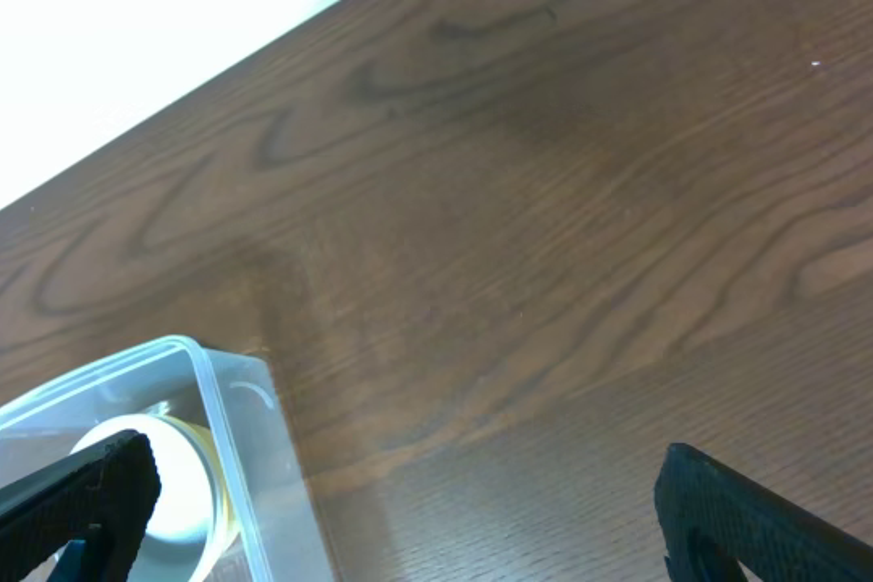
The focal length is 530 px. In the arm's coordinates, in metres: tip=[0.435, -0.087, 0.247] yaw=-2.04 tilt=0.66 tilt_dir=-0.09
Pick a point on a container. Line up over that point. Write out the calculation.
Container: at (168, 379)
Going straight down, the gripper lands at: (509, 413)
Gap right in the image ≈ -0.219 m
Gap up in the image ≈ 0.020 m
Image right, in the arm's axes = (cos(yaw), sin(yaw)) = (cos(-2.04), sin(-2.04)) = (-0.452, -0.892)
Image up, in the arm's axes = (-sin(yaw), cos(yaw)) = (0.892, -0.452)
Move = gap right × image right + gap up × image up = -0.219 × (-0.452, -0.892) + 0.020 × (0.892, -0.452) = (0.117, 0.186) m
Goal = tip + move = (0.435, -0.087) + (0.117, 0.186) = (0.552, 0.099) m
Distance to move = √(0.117² + 0.186²) = 0.220 m
Lined up to begin with (within 0.02 m)? 0.220 ≥ 0.02, so no
